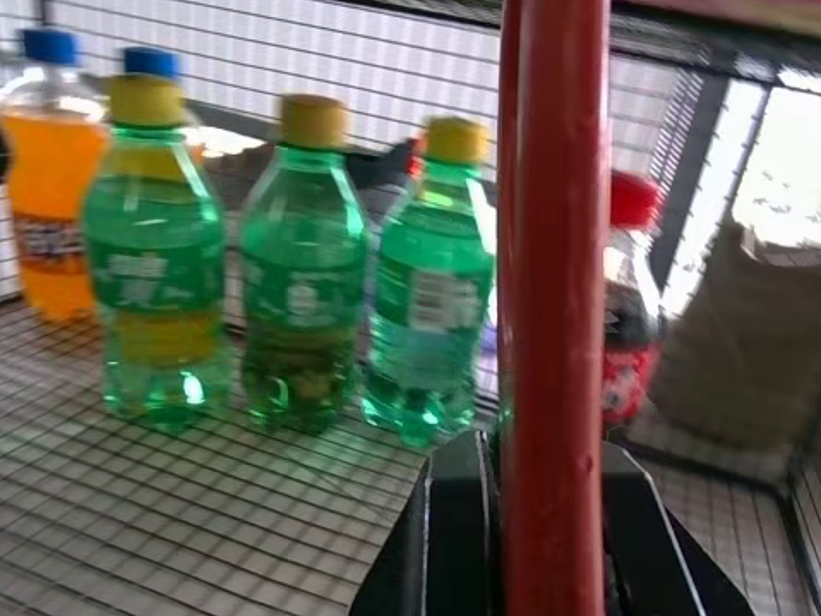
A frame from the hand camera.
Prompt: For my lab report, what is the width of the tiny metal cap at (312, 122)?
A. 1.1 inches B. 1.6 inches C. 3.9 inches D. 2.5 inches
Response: A

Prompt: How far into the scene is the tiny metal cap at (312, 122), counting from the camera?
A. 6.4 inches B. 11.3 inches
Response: B

